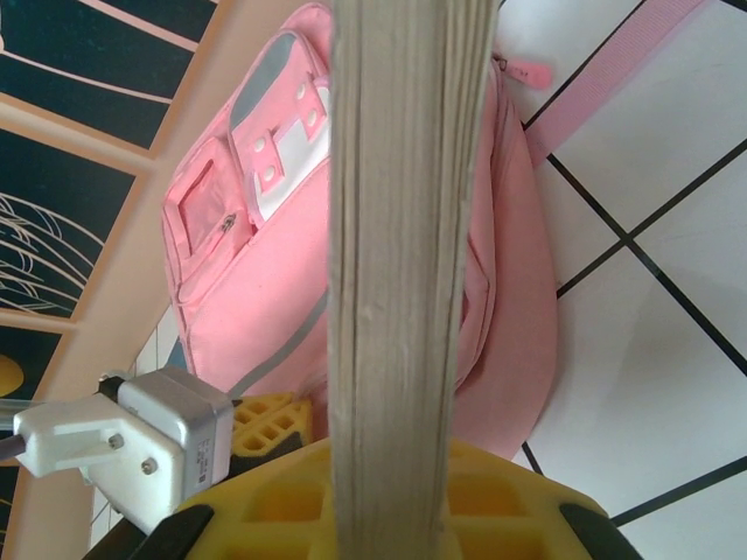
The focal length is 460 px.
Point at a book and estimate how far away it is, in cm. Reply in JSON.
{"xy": [397, 233], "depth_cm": 5.1}
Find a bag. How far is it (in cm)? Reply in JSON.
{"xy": [258, 281], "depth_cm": 32.8}
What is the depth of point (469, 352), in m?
0.227
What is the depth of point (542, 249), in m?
0.245
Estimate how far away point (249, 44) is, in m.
0.513
